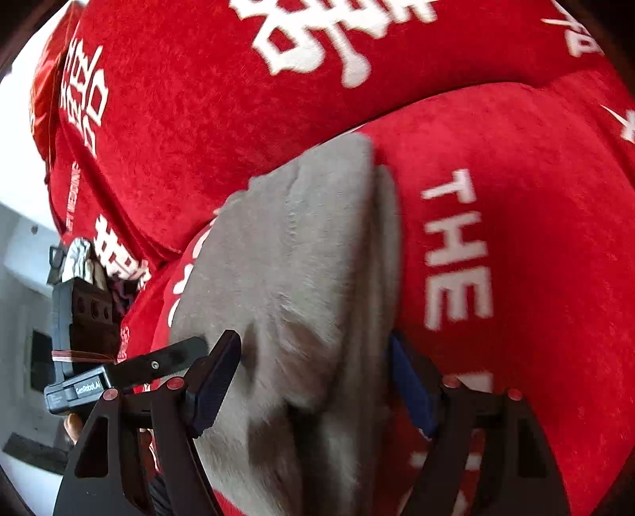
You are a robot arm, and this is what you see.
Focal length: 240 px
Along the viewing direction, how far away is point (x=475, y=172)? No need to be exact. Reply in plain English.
The depth of point (x=475, y=172) is 0.12 meters.
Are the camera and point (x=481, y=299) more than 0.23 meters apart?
No
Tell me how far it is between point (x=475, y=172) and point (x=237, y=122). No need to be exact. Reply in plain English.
Between point (x=475, y=172) and point (x=237, y=122), the distance is 0.24 meters.
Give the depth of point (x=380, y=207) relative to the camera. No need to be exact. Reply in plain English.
The picture puts point (x=380, y=207) at a depth of 0.15 meters.
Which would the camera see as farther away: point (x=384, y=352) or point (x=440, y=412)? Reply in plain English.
Of point (x=384, y=352) and point (x=440, y=412), the camera is farther from point (x=384, y=352).
